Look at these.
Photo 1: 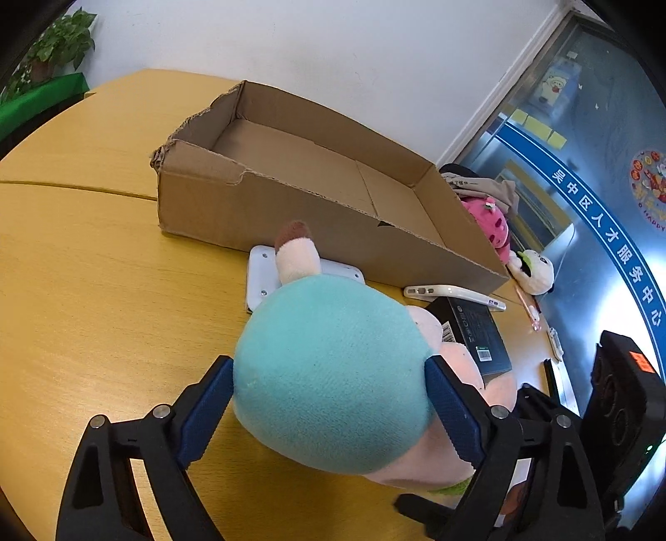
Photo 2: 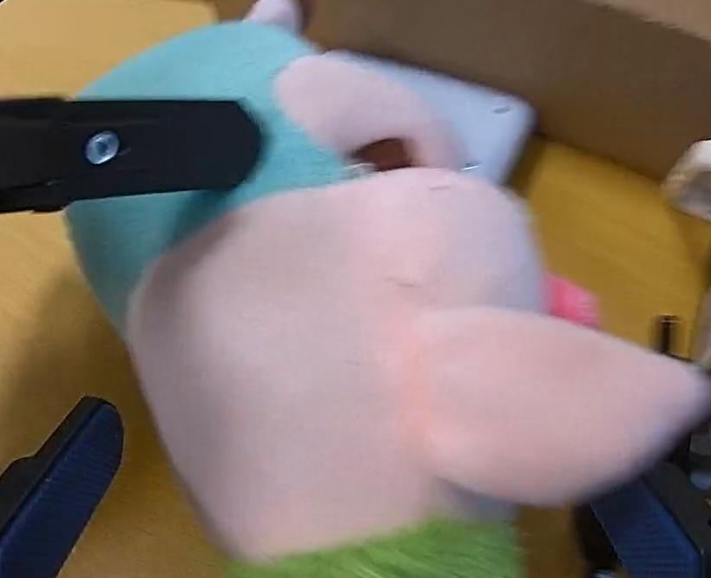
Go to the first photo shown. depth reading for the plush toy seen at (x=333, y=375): 3 inches
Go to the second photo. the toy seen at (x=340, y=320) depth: 4 inches
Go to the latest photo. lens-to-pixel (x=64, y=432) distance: 4 inches
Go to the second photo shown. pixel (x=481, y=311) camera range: 4 inches
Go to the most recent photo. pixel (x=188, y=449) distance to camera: 4 inches
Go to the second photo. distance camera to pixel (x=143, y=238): 4 inches
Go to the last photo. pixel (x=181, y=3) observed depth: 13 inches
